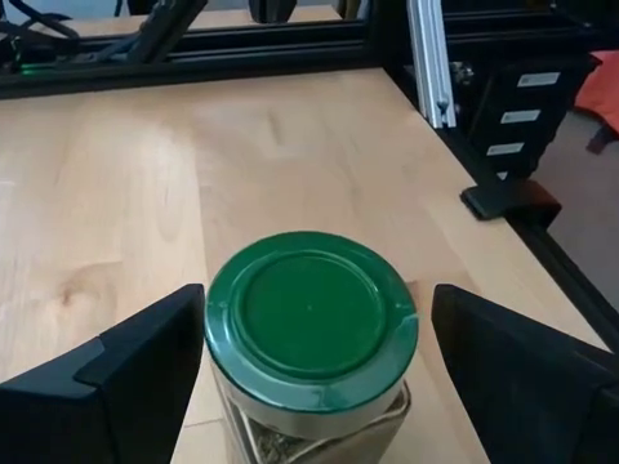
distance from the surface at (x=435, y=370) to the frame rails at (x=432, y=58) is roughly 26 cm
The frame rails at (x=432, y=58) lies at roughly 34 cm from the camera.
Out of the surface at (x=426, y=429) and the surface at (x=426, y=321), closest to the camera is the surface at (x=426, y=429).
